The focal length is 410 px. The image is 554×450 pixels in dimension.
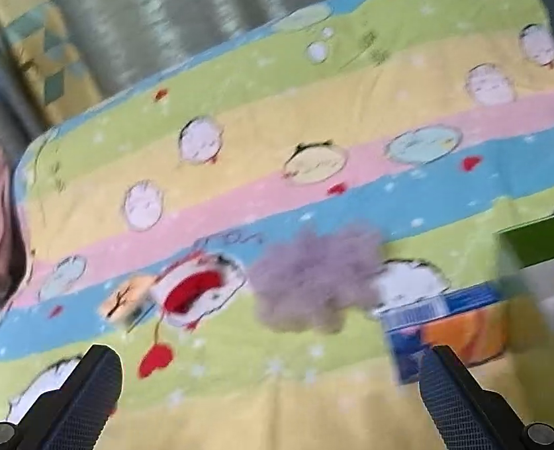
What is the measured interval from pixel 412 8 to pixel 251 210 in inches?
15.34

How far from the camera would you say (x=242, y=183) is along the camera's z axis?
0.596m

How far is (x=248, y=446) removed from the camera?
24.6cm

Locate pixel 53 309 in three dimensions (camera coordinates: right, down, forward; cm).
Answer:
(-32.3, 12.1, 52.0)

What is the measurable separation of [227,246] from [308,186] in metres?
0.132

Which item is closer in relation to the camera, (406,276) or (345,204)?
(406,276)

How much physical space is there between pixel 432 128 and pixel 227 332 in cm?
37.3

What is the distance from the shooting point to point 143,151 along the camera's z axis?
2.030 feet

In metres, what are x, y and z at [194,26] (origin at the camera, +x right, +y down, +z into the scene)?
(-0.198, -0.484, 0.894)

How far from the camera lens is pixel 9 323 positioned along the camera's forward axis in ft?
1.725

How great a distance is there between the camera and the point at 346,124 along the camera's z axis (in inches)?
22.76

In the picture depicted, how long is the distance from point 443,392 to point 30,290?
2.244ft

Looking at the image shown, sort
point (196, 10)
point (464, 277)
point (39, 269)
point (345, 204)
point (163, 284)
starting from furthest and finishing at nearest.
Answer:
point (196, 10), point (39, 269), point (345, 204), point (163, 284), point (464, 277)

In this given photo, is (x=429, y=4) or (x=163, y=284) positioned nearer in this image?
(x=163, y=284)

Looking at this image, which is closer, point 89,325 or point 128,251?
point 89,325

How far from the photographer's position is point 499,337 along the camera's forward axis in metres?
0.212

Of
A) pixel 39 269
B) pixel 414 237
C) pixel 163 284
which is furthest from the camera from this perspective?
pixel 39 269

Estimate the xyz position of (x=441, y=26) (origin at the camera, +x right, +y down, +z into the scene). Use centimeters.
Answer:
(24.3, -29.5, 52.0)

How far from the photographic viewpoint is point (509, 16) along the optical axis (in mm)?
498

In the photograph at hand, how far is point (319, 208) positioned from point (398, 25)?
1.048 feet

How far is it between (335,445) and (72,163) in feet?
2.041

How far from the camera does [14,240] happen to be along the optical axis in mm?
667

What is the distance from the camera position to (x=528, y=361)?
177mm
